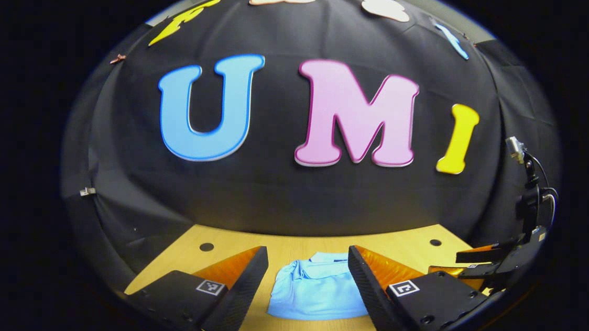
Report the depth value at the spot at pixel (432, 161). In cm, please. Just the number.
40
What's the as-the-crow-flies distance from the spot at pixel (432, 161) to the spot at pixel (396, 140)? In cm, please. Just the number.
17
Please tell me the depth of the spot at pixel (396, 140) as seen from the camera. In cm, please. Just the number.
39
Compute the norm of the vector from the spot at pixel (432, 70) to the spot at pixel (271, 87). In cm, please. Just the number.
51
